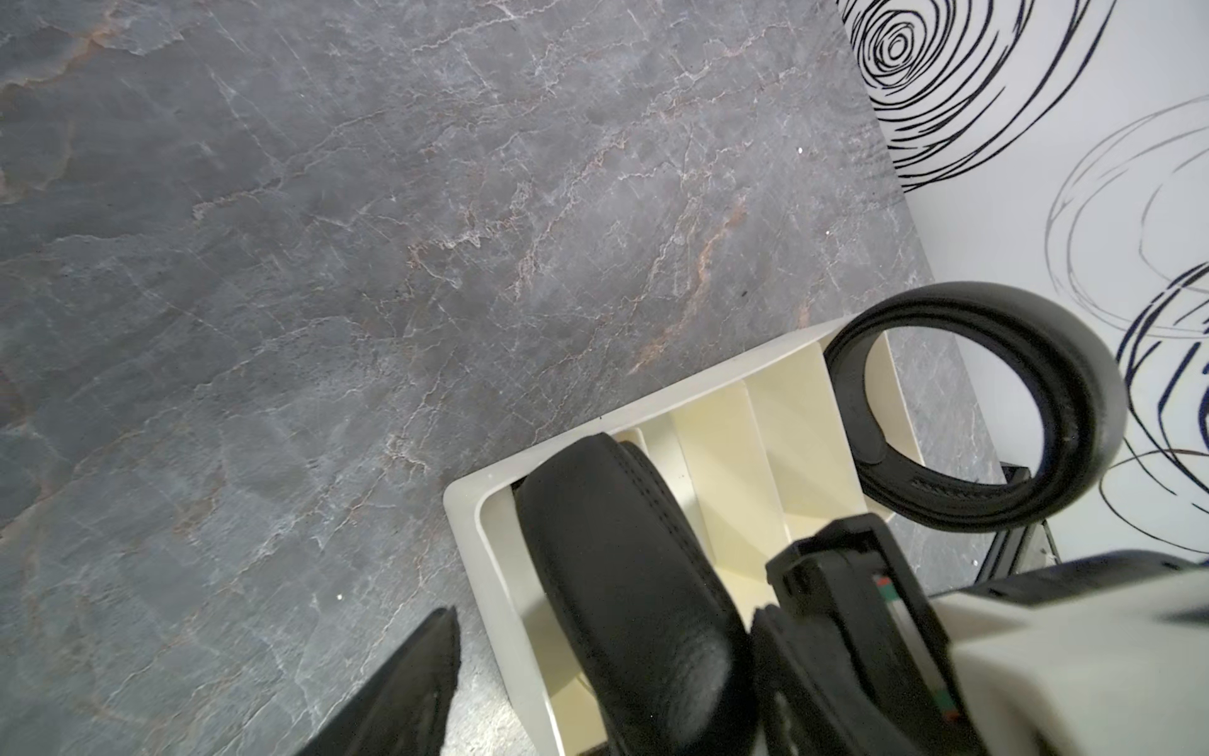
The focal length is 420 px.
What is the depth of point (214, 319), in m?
0.170
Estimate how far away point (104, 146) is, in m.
0.160
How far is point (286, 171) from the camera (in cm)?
18.8
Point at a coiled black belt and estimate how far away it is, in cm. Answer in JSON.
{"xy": [1060, 358], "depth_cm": 18.1}
